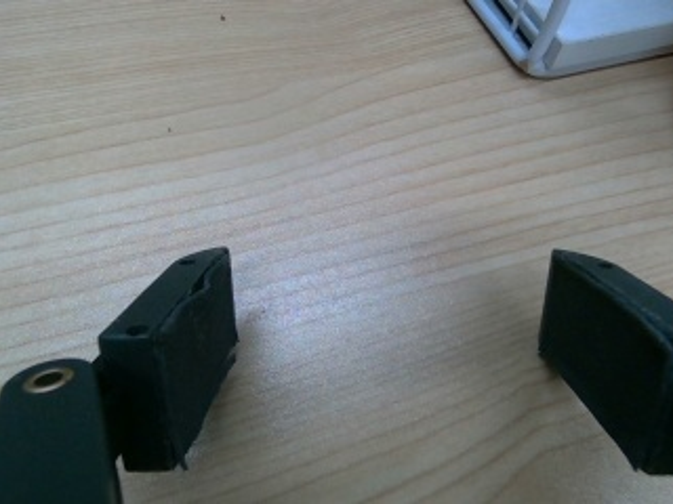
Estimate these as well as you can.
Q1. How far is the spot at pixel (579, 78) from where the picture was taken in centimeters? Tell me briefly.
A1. That's 14.7 centimeters.

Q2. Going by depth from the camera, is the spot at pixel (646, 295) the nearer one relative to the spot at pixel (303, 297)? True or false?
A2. True

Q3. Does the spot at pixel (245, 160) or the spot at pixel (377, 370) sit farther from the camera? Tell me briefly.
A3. The spot at pixel (245, 160) is further.

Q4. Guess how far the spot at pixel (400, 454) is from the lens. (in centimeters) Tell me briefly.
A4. That's 9.2 centimeters.

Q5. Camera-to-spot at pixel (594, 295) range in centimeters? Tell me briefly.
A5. About 7.6 centimeters from the camera.

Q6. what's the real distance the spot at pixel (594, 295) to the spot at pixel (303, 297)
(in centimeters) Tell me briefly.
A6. About 6.1 centimeters apart.

